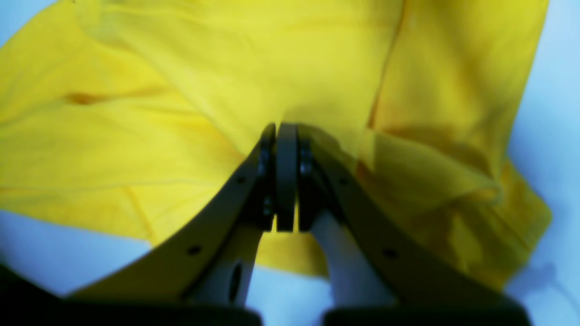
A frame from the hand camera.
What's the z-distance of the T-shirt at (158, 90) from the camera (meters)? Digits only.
0.173
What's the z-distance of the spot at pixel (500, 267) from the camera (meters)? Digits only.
0.128
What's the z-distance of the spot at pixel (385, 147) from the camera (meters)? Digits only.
0.134
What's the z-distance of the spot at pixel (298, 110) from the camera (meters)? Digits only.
0.148
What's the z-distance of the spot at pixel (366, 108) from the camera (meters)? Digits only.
0.135
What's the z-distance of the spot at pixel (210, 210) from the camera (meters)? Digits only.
0.071
